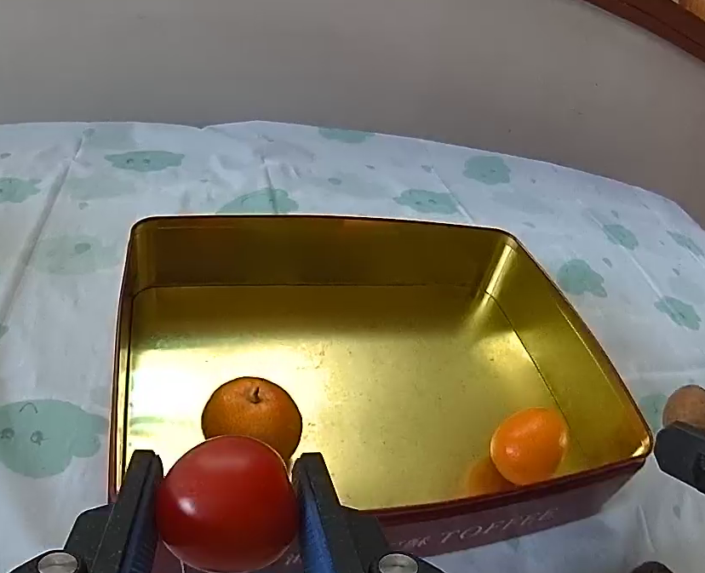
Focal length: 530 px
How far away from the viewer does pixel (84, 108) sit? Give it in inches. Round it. It's 22 in away.
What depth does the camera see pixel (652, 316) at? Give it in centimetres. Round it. Roughly 41 cm from the viewpoint.
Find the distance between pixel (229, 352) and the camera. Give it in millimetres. Pixel (229, 352) sits about 266 mm away.
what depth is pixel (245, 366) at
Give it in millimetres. Approximately 261 mm.
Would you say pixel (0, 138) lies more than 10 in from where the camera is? yep
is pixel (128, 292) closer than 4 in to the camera nope
